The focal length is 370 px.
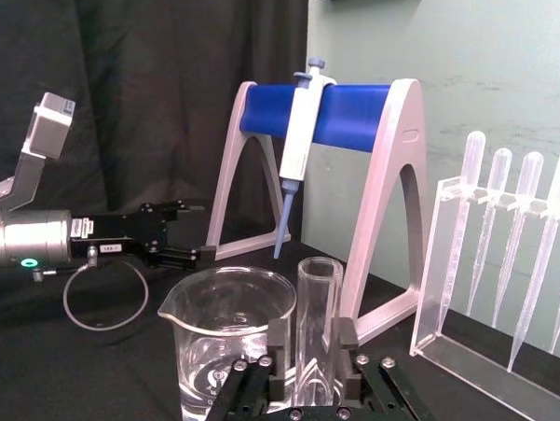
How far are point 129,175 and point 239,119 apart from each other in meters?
0.398

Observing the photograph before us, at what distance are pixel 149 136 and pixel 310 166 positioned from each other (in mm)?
439

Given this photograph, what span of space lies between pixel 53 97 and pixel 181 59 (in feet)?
1.802

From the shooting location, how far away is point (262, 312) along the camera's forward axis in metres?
0.309

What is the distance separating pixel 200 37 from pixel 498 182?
0.717 meters

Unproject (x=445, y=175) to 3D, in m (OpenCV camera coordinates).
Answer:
(0.341, -0.071, 0.751)

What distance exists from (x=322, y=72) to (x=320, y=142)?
561mm

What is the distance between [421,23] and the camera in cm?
71.4

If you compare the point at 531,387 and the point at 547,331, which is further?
the point at 547,331

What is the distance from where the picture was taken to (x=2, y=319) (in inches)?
17.08

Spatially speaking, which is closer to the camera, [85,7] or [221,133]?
[85,7]

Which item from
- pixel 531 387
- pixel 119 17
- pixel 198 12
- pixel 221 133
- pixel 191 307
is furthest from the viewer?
pixel 221 133

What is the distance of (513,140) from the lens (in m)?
0.640

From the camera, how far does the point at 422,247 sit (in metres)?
0.436

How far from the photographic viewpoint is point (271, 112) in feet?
1.652

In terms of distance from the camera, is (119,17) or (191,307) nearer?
(191,307)

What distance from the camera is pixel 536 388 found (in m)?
0.337

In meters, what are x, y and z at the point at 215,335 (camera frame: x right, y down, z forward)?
(-0.040, 0.079, 0.230)

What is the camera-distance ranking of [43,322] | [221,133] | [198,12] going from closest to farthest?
1. [43,322]
2. [198,12]
3. [221,133]

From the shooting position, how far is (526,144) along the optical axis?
626mm

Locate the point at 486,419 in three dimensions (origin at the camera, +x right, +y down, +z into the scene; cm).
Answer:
(17.8, 18.0, 31.0)

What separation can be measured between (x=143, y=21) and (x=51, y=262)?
575mm

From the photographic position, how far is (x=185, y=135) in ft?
2.871
